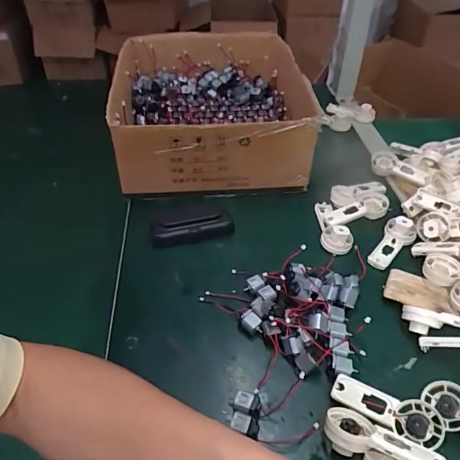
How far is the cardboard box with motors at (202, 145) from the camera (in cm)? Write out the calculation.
Opposite edges: (106, 113), (323, 113)
Real size ≈ 37.1 cm
Size in the image = 323 - 106 = 217 px
Focal length ≈ 410 px
Distance from the camera = focal length * real size / size in the image = 410 * 37.1 / 217 = 70.1 cm
